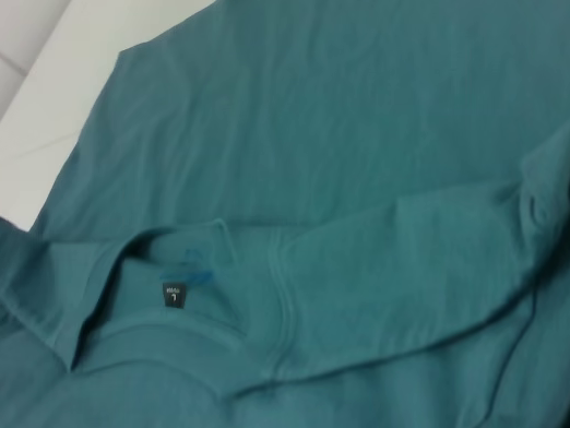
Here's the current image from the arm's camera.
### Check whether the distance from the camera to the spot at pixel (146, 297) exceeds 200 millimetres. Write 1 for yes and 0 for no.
1

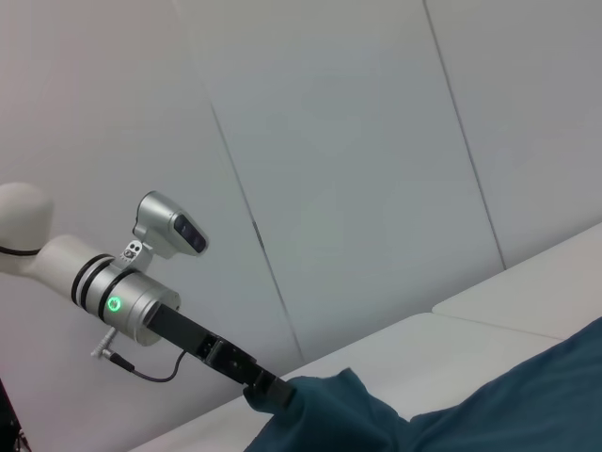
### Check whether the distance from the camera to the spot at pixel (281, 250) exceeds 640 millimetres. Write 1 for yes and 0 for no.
1

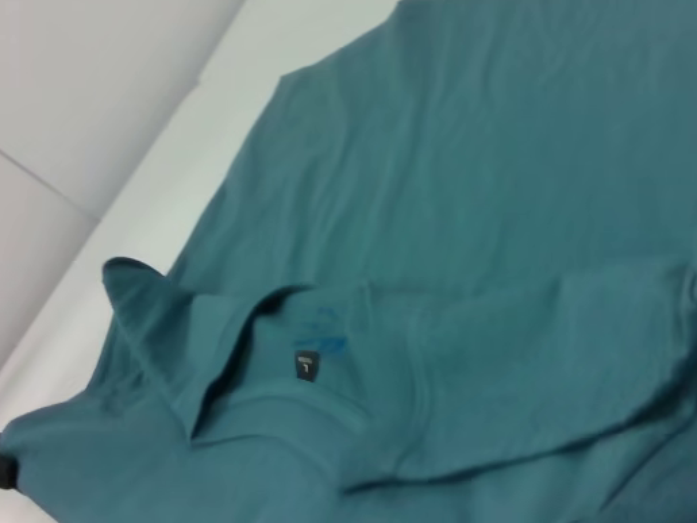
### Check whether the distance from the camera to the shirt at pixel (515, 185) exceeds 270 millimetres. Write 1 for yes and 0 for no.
1

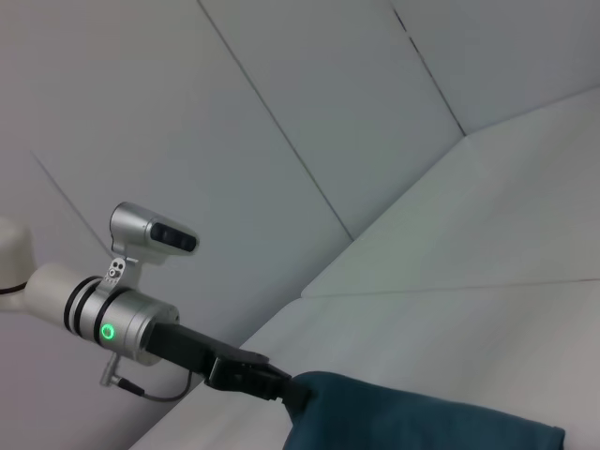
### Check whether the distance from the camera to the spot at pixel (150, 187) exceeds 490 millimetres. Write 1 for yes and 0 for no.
1

